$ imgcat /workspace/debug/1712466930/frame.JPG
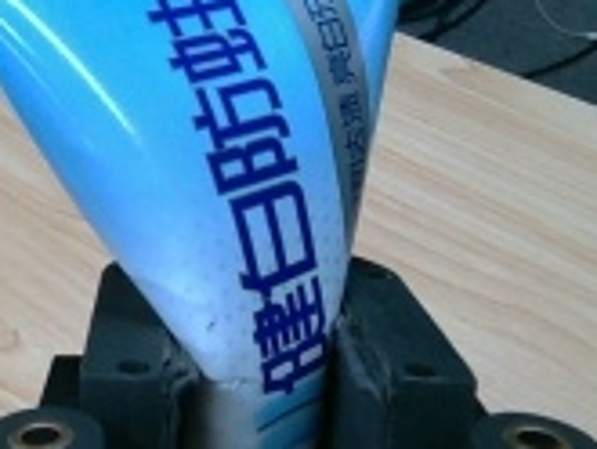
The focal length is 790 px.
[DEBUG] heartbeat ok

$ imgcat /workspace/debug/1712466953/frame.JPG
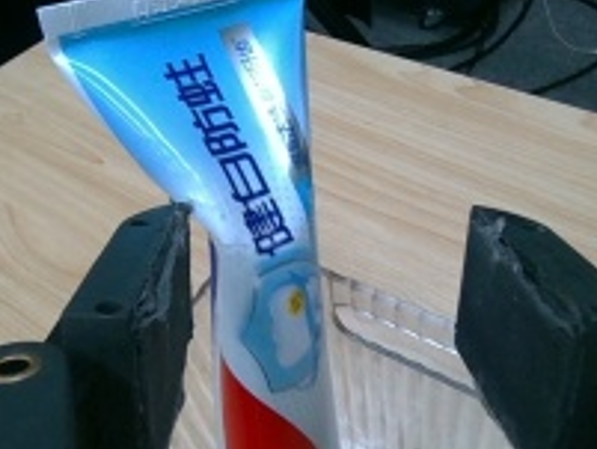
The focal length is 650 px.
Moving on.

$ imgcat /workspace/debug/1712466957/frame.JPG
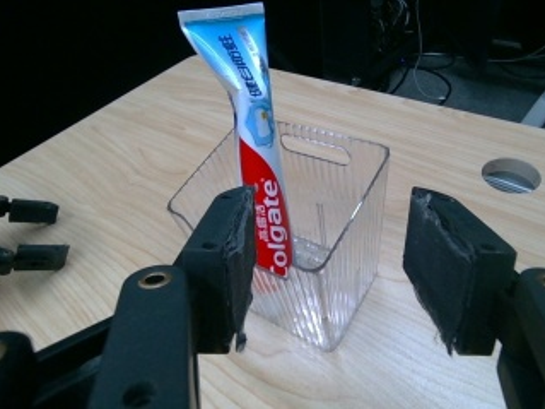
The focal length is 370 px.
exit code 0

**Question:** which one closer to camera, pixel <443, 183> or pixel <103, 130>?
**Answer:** pixel <443, 183>

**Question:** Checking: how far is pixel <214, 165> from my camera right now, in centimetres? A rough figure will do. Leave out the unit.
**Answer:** 25

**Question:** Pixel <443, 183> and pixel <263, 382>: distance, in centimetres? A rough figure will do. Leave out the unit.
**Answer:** 23

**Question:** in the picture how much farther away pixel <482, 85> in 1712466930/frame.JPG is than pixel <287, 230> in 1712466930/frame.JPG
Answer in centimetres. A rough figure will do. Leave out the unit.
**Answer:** 29

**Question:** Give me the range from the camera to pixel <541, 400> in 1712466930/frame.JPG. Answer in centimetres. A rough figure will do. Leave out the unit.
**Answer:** 26

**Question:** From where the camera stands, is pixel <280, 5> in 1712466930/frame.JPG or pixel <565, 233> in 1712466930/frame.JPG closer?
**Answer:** pixel <280, 5> in 1712466930/frame.JPG

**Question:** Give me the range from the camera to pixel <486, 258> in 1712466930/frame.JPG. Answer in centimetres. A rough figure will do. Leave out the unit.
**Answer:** 30

